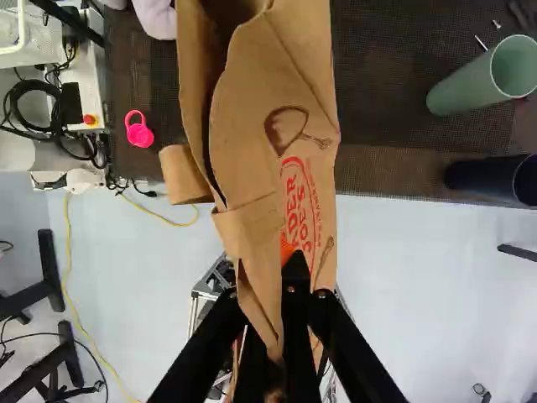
If the pink cup seen at <140, 136> were shoved sideways into the green cup seen at <480, 75>, which side of the pink cup seen at <140, 136> would take the hit, left or right, as the camera sees it? Return JSON.
Answer:
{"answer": "right"}
Tapping the pink cup seen at <140, 136> on its left side as the camera sees it: will that move the pink cup seen at <140, 136> away from the dark cup seen at <504, 178>? Return JSON.
Answer:
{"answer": "no"}
If you scatter-plot the objects' pixel coordinates on matplotlib's default y-up axes without inverting them, which of the dark cup seen at <504, 178> or the green cup seen at <480, 75> is plotted higher? Return JSON.
Answer:
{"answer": "the dark cup"}
Which half of the frame is the worse place to drop a tool that must not touch the dark cup seen at <504, 178>, left or right? Return JSON.
Answer:
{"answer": "right"}
Suppose a toy car drives from the green cup seen at <480, 75> straight to the photo's right side. Does it have to cross the middle of the photo? Return JSON.
Answer:
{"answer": "no"}
